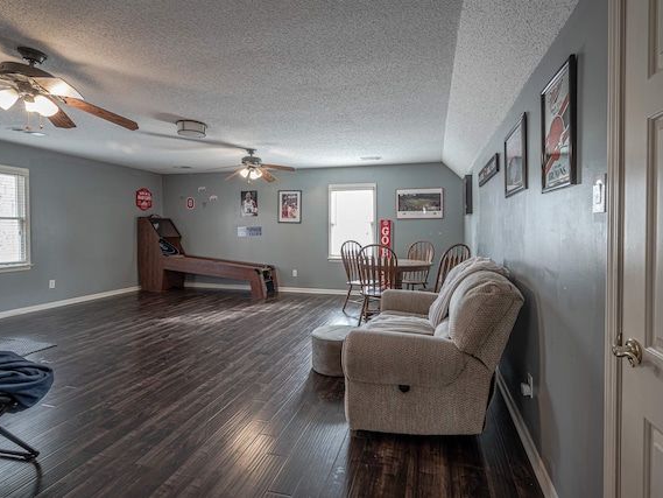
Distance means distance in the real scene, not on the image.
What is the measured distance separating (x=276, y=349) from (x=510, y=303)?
242 centimetres

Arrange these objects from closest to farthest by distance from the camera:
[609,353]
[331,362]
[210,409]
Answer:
[609,353]
[210,409]
[331,362]

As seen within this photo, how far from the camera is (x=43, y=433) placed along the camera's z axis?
2188mm

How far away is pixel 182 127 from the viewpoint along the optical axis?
4.07m

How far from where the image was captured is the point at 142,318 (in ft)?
16.4

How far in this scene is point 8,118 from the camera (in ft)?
13.4

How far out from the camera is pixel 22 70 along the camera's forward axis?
2.48m

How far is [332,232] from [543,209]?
17.2ft

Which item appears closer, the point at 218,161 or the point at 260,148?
the point at 260,148

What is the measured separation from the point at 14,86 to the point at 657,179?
351cm

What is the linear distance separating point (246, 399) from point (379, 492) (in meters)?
1.22

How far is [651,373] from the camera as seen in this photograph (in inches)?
35.2

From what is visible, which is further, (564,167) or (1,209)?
(1,209)

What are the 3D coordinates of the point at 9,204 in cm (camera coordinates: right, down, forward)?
(-428, -59, 531)

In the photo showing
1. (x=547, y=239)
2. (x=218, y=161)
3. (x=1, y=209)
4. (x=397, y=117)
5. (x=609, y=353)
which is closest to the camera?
(x=609, y=353)

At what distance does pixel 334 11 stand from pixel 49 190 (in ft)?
18.4

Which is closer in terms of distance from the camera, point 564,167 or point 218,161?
point 564,167

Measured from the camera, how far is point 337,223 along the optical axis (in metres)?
6.98

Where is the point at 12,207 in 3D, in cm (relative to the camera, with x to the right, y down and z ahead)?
(-427, -56, 533)

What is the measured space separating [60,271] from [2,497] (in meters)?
5.13

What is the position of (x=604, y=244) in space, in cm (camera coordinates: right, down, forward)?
(84, -1, 115)

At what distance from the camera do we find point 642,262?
0.93 m

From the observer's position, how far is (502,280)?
1.98 meters
